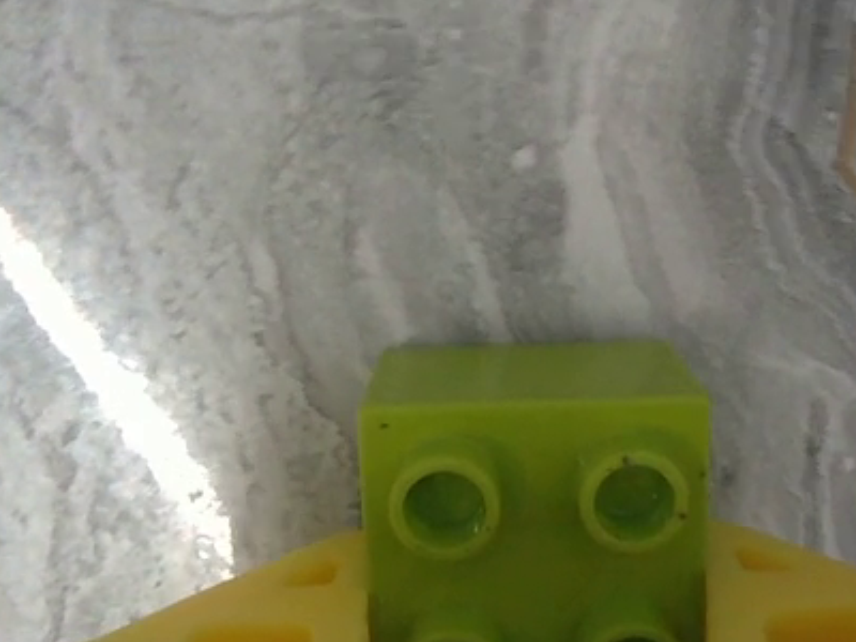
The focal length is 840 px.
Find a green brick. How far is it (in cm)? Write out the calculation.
Location: (536, 499)
Edge pixels: (369, 554), (702, 554)
Size in the image = 702 − 369 = 333 px
Actual size ≈ 3.0 cm
Distance from the camera = focal length × actual size / size in the image = 840 × 3.0 / 333 = 7.6 cm
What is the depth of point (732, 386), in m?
0.096
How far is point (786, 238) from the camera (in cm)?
9.4
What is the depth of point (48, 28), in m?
0.083
